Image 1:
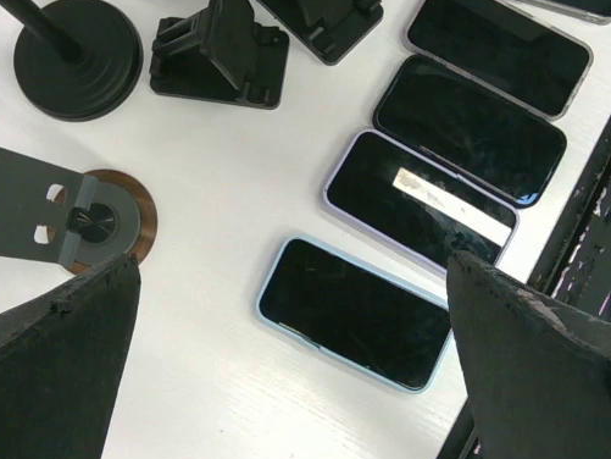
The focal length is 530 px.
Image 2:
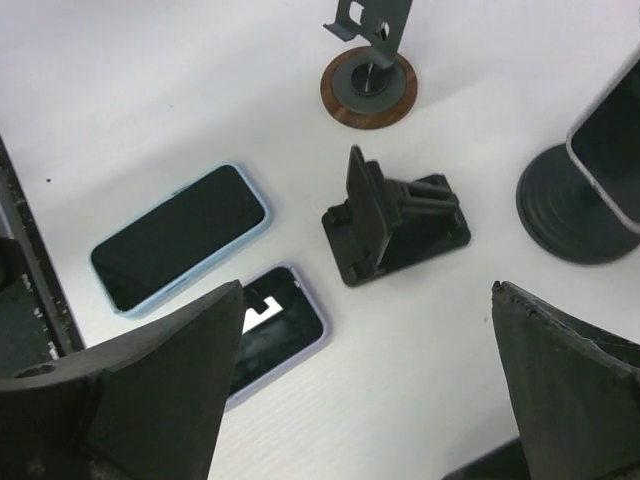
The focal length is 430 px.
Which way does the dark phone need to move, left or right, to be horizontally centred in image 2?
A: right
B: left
A
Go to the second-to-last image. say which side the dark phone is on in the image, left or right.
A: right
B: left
A
